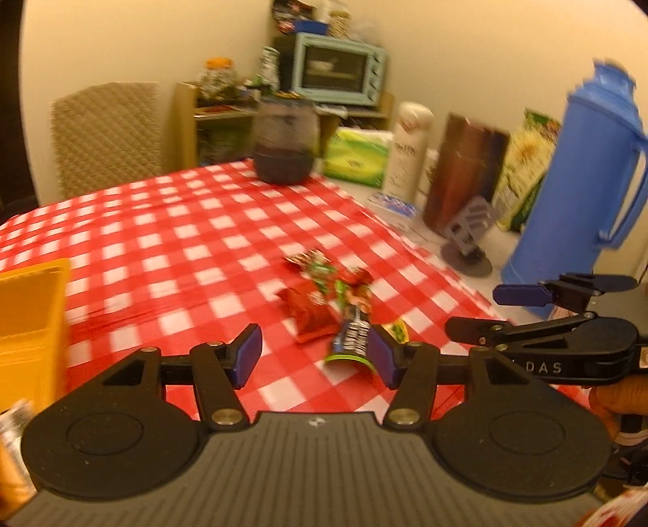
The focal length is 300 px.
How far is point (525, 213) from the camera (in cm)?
49.2
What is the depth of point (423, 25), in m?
0.930
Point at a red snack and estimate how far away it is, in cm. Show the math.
Pixel: (307, 304)
Edges: (298, 285), (319, 337)
Apparent span = √((319 - 298)² + (337 - 285)²) = 56 px
Real span ≈ 5.4 cm
Depth = focal length × real span / apparent span = 300 × 5.4 / 56 = 28.9 cm
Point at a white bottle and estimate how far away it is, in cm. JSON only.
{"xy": [412, 127], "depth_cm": 44.9}
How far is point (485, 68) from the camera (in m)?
0.802
